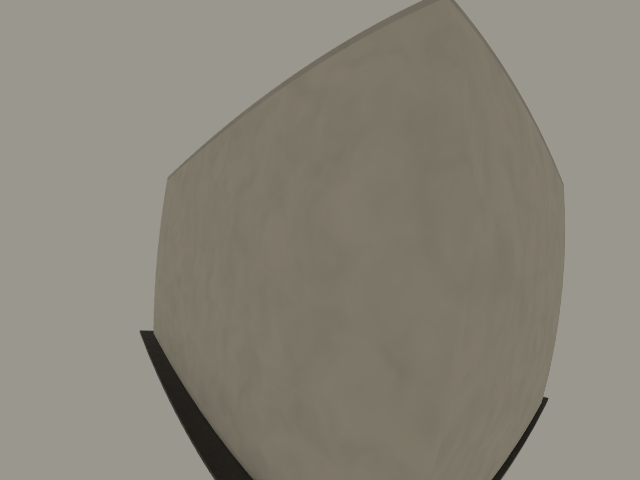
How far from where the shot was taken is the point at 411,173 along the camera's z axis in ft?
3.81

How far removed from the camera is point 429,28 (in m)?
1.11

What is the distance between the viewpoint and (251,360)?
200.0 cm

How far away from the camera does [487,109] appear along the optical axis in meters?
1.18

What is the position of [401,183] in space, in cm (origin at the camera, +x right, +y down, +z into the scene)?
(32.8, -22.8, 119.6)

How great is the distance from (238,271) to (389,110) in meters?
1.60

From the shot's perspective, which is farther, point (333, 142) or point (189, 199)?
point (189, 199)

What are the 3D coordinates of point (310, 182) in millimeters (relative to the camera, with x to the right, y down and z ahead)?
(-53, -318, 1682)

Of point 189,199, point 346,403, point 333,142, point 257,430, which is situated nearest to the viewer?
point 346,403

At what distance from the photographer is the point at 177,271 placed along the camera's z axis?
12.755 ft

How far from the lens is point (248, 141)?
96.44 inches

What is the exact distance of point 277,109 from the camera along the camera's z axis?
2.12 m

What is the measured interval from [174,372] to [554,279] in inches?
192.47

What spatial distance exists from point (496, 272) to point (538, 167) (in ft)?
4.61

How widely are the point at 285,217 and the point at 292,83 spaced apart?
99.9 cm

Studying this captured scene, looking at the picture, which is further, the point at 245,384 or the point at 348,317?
the point at 245,384

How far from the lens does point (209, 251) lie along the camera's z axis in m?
2.87

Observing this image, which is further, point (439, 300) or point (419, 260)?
point (419, 260)

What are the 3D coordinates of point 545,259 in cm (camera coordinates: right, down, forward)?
(189.7, 16.4, 210.4)

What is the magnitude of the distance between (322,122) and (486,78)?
0.93 metres

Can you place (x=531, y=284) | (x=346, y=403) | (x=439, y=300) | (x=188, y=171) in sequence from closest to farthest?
(x=439, y=300) < (x=346, y=403) < (x=531, y=284) < (x=188, y=171)

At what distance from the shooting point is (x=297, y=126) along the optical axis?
186.7cm

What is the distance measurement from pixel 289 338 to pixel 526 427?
123.28 inches
